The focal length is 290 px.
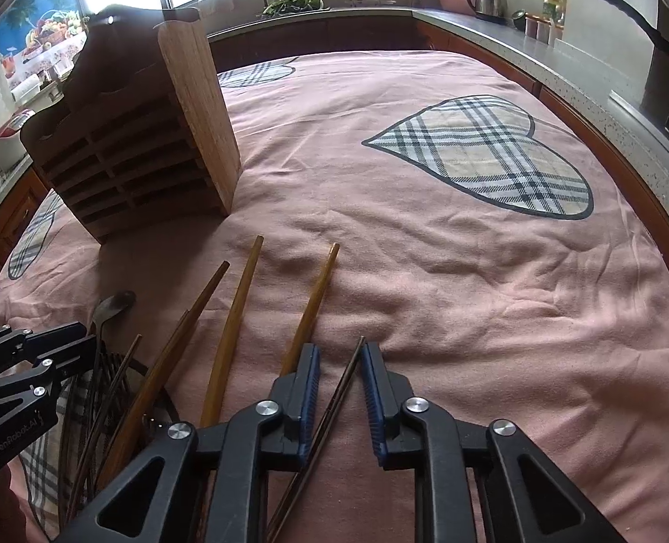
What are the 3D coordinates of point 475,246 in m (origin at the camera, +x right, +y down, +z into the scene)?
(0.079, -0.014, 0.149)

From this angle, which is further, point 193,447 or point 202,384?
point 202,384

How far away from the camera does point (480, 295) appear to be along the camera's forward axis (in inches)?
5.16

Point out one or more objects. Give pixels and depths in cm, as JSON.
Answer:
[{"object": "metal spoon", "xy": [117, 306], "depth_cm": 15.0}, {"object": "dark chopstick", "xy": [331, 420], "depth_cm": 10.8}, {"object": "slatted wooden utensil rack", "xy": [142, 157], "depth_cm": 14.4}]

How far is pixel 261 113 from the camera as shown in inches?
11.22

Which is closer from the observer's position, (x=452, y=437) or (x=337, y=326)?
(x=452, y=437)

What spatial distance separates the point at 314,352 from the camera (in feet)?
0.380

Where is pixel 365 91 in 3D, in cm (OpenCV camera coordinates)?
(3.6, -21.3, 29.5)

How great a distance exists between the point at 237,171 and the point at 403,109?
0.584 ft

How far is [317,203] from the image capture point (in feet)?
0.606

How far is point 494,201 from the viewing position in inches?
6.60

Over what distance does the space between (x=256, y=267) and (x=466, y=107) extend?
0.885ft

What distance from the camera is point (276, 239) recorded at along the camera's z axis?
16.8cm

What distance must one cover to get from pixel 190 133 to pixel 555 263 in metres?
0.224

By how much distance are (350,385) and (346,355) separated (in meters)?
0.014

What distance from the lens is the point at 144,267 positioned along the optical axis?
0.171 m

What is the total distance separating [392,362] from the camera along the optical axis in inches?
4.63

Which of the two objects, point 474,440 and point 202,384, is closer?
point 474,440
